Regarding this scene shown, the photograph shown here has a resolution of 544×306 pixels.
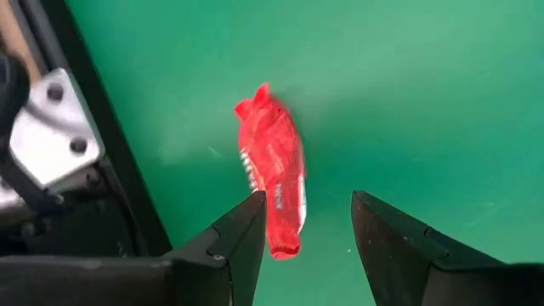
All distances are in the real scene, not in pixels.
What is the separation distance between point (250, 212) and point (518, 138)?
0.129 m

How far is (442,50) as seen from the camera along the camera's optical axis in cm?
12.6

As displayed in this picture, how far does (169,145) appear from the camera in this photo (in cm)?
15.8

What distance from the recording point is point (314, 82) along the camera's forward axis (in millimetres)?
139

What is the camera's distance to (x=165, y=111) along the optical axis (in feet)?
0.510

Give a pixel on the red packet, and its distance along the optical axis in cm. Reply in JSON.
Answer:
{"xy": [276, 178], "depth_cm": 12.6}

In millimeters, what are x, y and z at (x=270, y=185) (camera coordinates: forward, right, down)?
(126, -2, 14)

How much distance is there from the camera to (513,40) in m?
0.121

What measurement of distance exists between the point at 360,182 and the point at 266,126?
0.184ft

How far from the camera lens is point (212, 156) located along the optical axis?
154 mm

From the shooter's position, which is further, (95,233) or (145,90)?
(145,90)

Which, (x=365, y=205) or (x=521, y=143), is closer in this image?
(x=365, y=205)

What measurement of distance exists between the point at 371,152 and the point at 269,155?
0.052 metres

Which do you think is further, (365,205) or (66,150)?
(66,150)

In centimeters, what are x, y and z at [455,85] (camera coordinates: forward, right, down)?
(12.7, 8.4, -3.3)

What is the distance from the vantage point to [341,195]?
143 millimetres

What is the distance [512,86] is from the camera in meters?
0.123

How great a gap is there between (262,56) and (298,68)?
2.0cm
